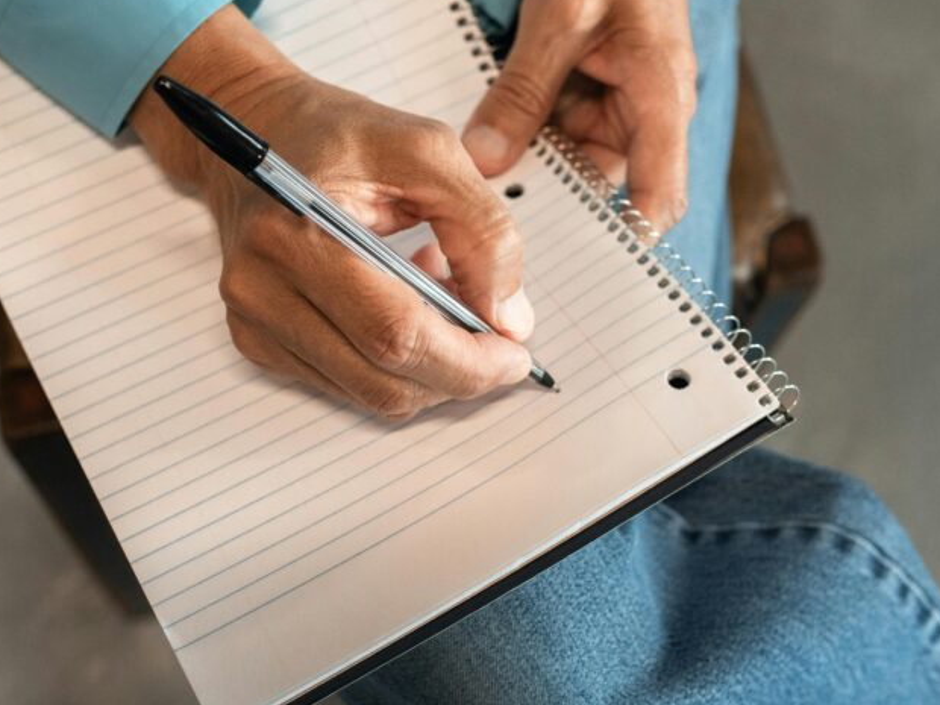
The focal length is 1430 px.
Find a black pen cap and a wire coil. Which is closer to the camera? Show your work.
Black pen cap: at (213, 126), depth: about 41.4 cm
Wire coil: at (605, 190), depth: about 52.5 cm
Compare the depths: 41.4 < 52.5
Closer to the camera: black pen cap
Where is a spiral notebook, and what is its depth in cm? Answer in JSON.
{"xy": [290, 461], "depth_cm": 47.3}
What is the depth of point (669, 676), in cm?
51.8
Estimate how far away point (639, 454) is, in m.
0.462
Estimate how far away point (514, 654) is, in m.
0.488
